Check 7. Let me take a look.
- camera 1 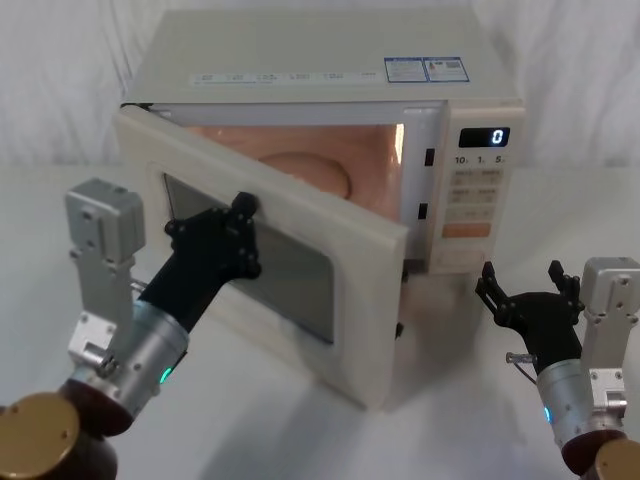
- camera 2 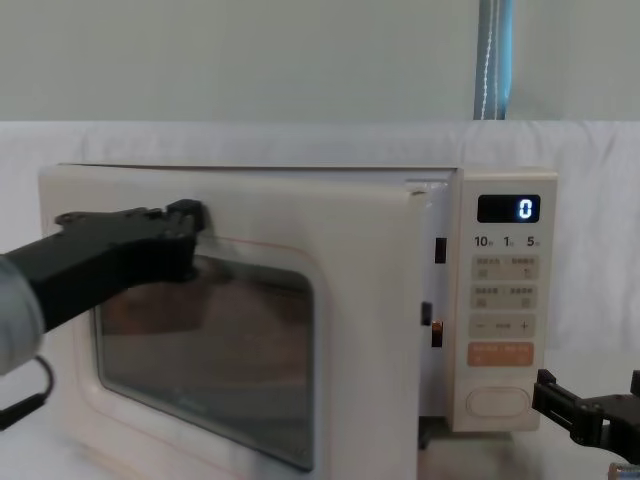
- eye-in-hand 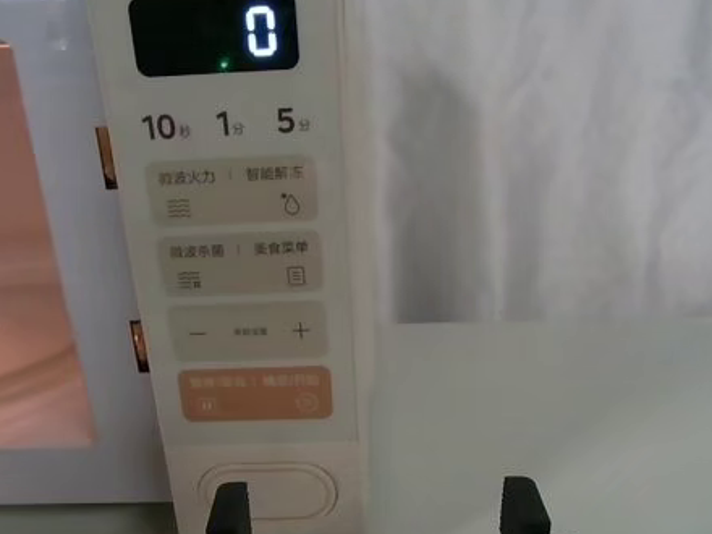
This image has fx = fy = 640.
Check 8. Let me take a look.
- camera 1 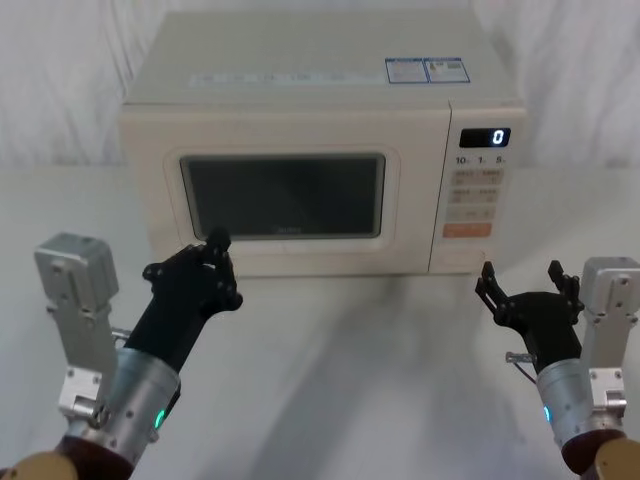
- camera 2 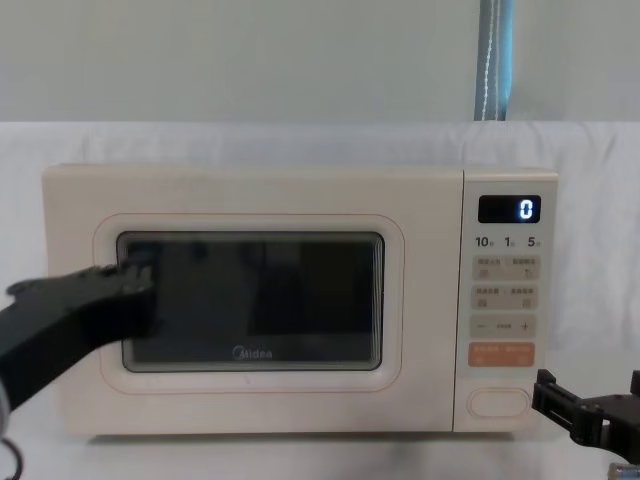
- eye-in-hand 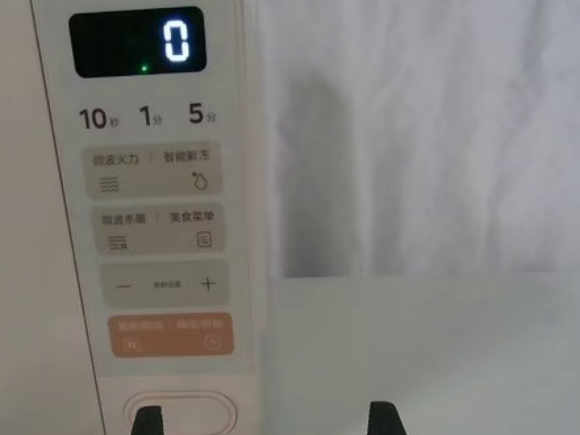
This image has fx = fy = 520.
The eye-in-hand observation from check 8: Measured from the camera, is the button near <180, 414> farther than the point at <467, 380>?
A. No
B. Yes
A.
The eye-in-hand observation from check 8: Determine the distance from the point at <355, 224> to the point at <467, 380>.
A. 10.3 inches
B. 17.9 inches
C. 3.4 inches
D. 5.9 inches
A.
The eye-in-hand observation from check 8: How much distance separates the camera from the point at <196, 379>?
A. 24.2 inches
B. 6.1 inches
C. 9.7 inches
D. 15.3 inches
C.
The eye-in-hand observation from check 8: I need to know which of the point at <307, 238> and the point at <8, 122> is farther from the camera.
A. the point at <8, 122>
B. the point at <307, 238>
B.
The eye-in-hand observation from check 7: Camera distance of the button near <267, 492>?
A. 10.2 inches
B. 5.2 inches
A.
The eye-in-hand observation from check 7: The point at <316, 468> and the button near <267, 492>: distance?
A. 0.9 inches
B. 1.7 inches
A.
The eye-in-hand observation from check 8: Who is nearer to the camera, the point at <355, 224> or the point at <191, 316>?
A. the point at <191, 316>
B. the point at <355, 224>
A.
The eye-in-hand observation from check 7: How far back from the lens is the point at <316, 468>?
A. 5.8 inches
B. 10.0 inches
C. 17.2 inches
B.
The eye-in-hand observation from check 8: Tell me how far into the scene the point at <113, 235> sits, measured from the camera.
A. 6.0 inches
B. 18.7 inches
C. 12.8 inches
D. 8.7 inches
D.
